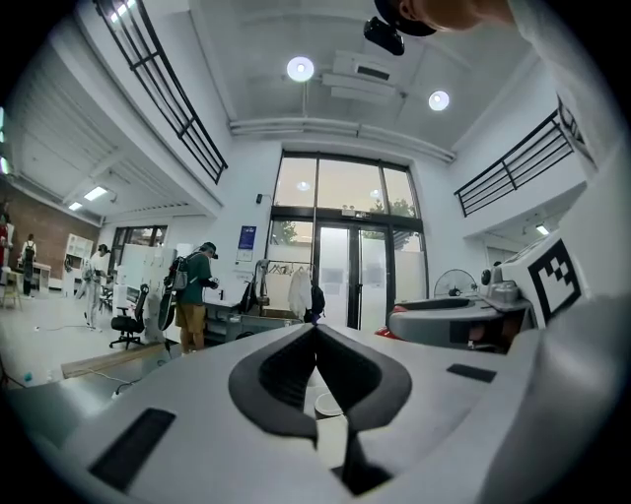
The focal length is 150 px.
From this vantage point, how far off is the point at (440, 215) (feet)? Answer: 9.9 feet
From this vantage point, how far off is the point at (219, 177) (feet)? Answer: 9.4 feet
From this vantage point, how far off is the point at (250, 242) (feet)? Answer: 8.7 feet
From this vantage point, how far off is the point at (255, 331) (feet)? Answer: 6.4 feet
